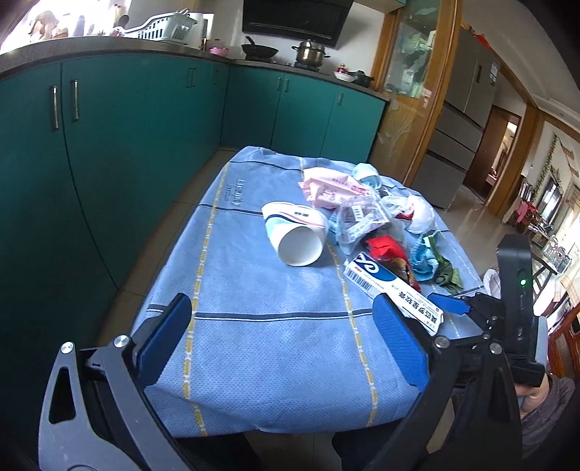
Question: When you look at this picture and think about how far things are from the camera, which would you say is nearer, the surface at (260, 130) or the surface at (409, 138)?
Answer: The surface at (409, 138) is closer to the camera.

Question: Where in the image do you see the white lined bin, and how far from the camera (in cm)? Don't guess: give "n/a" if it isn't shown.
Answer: n/a

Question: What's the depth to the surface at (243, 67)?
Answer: That's 132.2 cm.

